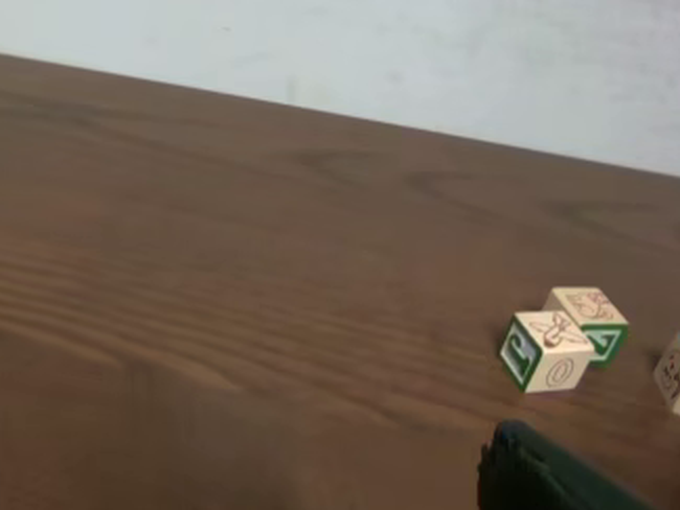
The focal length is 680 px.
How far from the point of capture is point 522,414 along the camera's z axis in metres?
0.35

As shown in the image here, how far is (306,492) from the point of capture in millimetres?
290

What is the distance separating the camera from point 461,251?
46.3 centimetres

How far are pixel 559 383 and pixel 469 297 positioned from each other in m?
0.08

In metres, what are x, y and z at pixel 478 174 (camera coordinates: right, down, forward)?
(0.107, -0.065, 0.561)

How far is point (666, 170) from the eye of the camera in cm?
62.1

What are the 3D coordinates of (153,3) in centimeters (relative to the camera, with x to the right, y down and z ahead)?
(-16.2, -21.9, 56.2)

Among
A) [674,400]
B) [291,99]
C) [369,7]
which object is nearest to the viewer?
[674,400]

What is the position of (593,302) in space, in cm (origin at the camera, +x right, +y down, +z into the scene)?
(13.3, 2.4, 39.0)

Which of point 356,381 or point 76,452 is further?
point 356,381

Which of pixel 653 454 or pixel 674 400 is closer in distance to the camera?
pixel 653 454

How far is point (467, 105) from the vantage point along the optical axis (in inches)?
23.54

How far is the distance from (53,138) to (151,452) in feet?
0.97

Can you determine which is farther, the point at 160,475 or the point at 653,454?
the point at 653,454

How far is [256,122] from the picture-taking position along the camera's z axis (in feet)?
1.86

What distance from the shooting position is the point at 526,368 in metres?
0.36

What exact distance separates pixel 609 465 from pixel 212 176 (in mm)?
300

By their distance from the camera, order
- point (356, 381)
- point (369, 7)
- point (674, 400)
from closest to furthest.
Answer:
point (356, 381), point (674, 400), point (369, 7)

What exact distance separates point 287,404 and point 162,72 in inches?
15.20

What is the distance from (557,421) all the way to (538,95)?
0.32 m

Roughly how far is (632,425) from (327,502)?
169mm

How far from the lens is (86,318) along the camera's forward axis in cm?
34.2

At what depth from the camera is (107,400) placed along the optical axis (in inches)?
11.93
